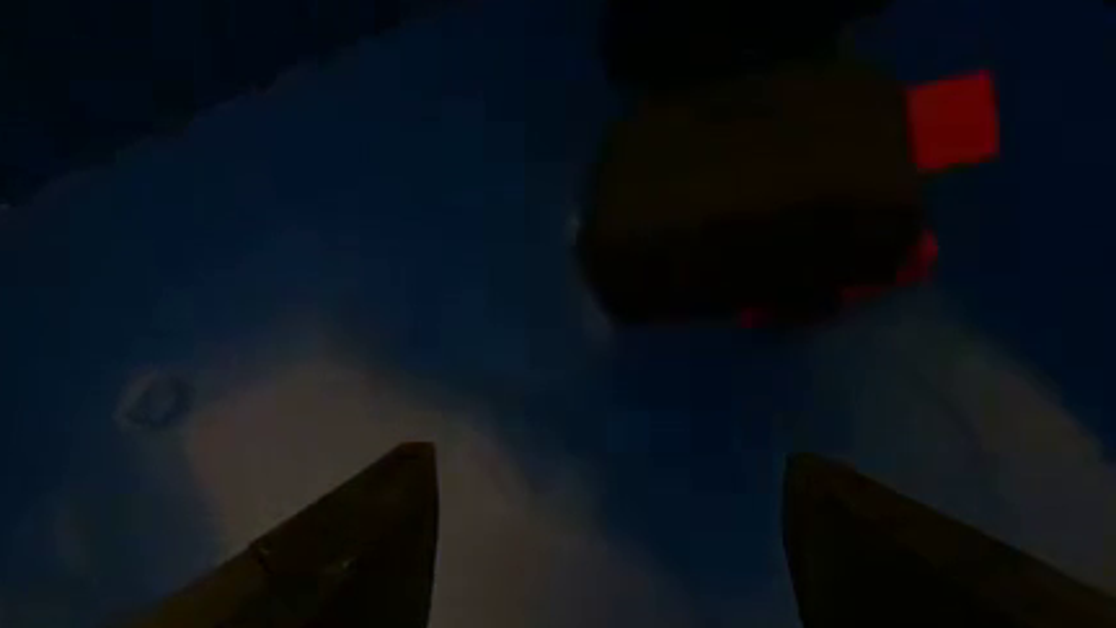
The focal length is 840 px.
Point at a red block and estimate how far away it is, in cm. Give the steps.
Location: (951, 104)
Endpoints: (945, 81), (962, 164)
Size in the image = √((962 - 945)² + (164 - 81)²) = 85 px
Physical size ≈ 2.9 cm
Depth = focal length · physical size / size in the image = 840 · 2.9 / 85 = 28.7 cm
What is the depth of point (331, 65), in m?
0.336
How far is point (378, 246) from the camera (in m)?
0.286
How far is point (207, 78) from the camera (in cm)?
31.7
